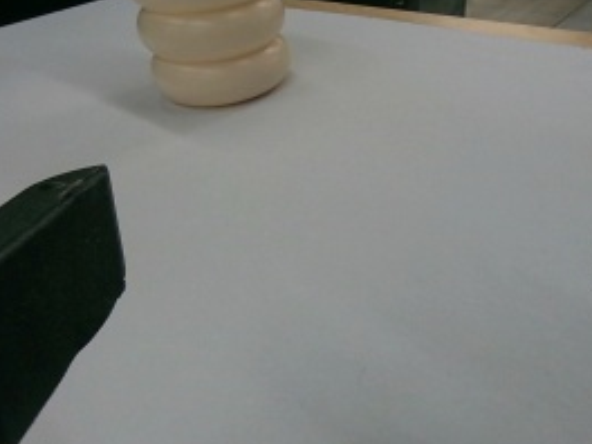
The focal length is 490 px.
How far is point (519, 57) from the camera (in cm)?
37.5
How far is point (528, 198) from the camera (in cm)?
22.8
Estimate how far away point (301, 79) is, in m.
0.375
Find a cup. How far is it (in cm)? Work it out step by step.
Location: (205, 21)
Endpoints: (137, 27), (284, 6)
Span in pixels = √((284 − 137)² + (27 − 6)²) = 148 px
Physical span ≈ 9.9 cm
Distance = focal length × physical span / span in pixels = 490 × 9.9 / 148 = 32.8 cm
